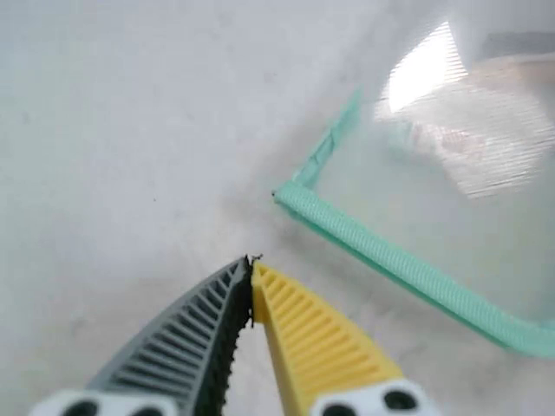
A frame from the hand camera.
### how far away is the point at (x=166, y=225) from the camera in this shot
Report lengths in millimetres.
225 millimeters

### whats closer to the camera the point at (x=73, y=16) or the point at (x=242, y=211)
the point at (x=242, y=211)

### please estimate depth for the point at (x=9, y=330)
Report lengths in millimetres.
224 millimeters

### Tell me the distance from the viewpoint to the point at (x=63, y=284). Report lengths in millimetres.
225 millimeters

### Seen from the camera, which is farther off, the point at (x=472, y=155) or the point at (x=34, y=184)?
the point at (x=34, y=184)

### how far is the point at (x=166, y=225) from the point at (x=242, y=211) in real life
Report lengths in millimetres.
46 millimeters

